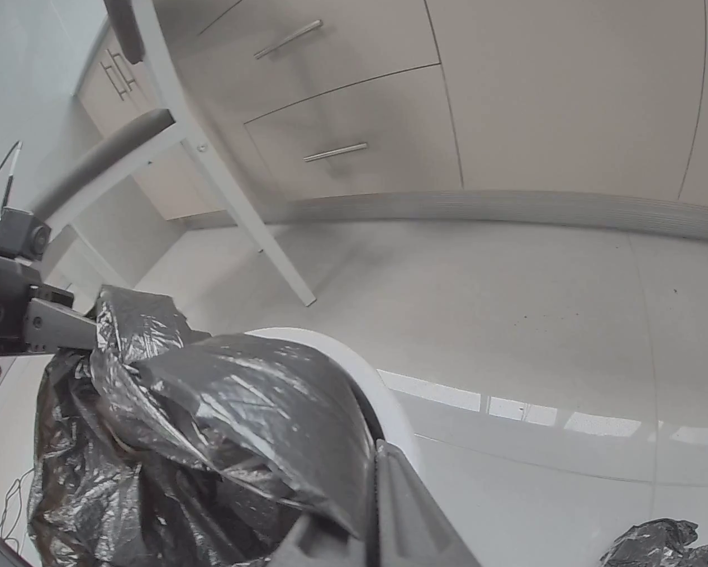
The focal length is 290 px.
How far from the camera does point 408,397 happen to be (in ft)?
1.28

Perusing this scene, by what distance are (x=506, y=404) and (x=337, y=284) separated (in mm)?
400

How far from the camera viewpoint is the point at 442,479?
0.30m

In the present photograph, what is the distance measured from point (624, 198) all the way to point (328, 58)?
575 millimetres

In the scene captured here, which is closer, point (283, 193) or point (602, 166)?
point (602, 166)

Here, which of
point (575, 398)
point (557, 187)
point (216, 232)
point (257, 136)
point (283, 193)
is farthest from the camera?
point (216, 232)

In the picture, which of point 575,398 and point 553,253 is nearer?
point 575,398

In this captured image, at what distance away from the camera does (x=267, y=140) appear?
60.7 cm

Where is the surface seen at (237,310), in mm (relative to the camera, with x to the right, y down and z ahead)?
(-287, 65, 683)

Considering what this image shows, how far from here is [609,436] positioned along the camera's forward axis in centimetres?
24.6

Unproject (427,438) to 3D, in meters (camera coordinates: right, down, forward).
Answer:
(0.096, 0.201, 0.341)

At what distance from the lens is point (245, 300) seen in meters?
0.70

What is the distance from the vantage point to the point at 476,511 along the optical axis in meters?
0.26

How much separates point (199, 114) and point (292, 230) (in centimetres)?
41.2

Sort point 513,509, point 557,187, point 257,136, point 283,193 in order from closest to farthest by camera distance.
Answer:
point 513,509, point 557,187, point 257,136, point 283,193

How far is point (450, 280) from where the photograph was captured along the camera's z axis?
512mm

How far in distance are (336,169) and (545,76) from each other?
42.2 cm

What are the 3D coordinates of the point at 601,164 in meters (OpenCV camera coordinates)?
(0.378, -0.187, 0.338)

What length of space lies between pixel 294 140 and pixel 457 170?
344 millimetres

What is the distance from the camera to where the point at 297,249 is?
0.77 meters

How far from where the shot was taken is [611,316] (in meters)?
0.34

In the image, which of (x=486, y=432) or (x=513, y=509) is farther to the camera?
(x=486, y=432)

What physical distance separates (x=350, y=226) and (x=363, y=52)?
0.43m
